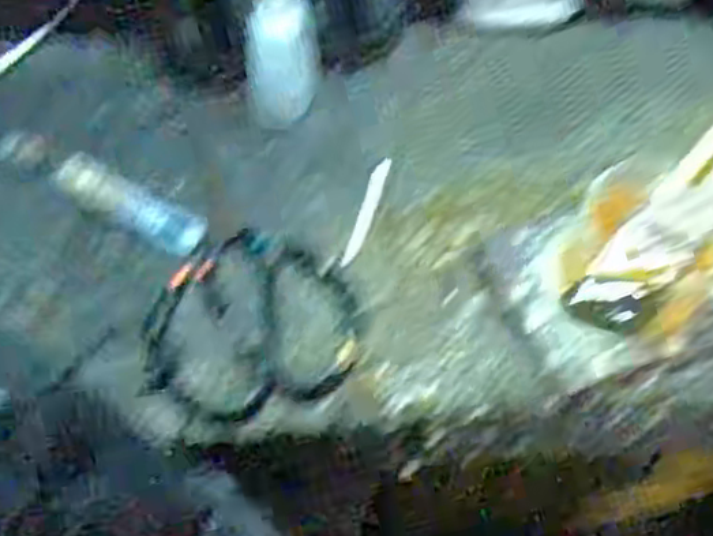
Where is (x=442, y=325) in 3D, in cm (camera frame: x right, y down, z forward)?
(4.1, 2.7, 45.0)

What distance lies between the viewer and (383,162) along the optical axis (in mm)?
526

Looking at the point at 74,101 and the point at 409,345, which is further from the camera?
the point at 74,101

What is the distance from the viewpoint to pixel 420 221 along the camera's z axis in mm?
494

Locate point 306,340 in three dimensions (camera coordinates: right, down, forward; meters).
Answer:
(-0.024, 0.034, 0.452)

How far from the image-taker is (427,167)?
520 mm

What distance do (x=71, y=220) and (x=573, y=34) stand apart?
30.4cm

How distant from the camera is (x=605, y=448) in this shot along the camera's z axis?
44.0cm

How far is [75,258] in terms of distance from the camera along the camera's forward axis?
0.485 metres

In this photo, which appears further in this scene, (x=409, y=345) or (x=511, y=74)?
(x=511, y=74)

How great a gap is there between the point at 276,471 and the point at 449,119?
9.06 inches

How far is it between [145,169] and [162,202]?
0.029 metres

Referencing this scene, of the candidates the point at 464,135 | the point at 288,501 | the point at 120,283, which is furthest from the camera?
the point at 464,135

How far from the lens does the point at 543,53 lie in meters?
0.561

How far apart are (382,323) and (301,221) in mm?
80

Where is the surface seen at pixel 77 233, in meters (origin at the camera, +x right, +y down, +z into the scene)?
(-0.143, -0.017, 0.496)

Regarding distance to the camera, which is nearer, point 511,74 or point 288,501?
point 288,501

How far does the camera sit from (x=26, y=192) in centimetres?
50.8

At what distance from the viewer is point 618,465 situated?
44.4 cm

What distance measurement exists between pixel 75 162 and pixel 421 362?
0.224 m

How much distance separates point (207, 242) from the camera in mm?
492

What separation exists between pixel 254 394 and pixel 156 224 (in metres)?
0.118

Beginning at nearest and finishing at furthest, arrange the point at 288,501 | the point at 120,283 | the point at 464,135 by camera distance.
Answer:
1. the point at 288,501
2. the point at 120,283
3. the point at 464,135
